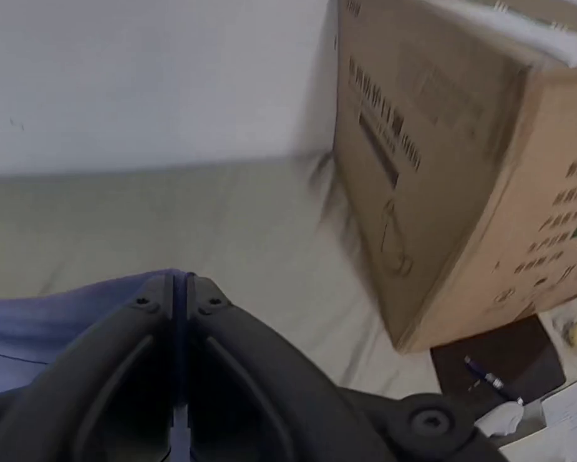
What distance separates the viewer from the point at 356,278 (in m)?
0.735

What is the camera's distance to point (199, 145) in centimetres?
95.4

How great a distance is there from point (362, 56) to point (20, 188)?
3.293ft

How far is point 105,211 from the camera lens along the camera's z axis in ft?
2.679

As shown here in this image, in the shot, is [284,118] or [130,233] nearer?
[130,233]

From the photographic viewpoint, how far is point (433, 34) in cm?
38.8

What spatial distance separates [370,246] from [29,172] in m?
1.014

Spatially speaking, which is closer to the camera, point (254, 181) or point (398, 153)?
point (398, 153)

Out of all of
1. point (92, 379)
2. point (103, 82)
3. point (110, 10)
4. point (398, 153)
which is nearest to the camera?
point (92, 379)

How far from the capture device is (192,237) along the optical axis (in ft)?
2.574

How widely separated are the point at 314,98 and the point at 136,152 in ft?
1.739

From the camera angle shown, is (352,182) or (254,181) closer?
(352,182)

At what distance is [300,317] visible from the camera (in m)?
0.668

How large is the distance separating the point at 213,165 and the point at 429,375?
2.443ft

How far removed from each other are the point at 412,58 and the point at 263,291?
484 mm

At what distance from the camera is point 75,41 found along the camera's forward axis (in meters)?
0.672

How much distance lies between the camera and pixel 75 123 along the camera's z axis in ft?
2.731

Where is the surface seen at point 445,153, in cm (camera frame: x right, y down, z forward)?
(20.3, -8.3, 42.9)

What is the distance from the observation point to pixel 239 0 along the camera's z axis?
2.277 ft

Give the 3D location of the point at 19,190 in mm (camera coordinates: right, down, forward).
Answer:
(-789, -83, 844)

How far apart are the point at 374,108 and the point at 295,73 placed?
314 mm

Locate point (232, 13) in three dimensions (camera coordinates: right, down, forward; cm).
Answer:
(-10.7, -50.0, 71.3)

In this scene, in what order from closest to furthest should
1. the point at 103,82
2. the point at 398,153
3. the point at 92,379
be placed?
the point at 92,379 → the point at 398,153 → the point at 103,82
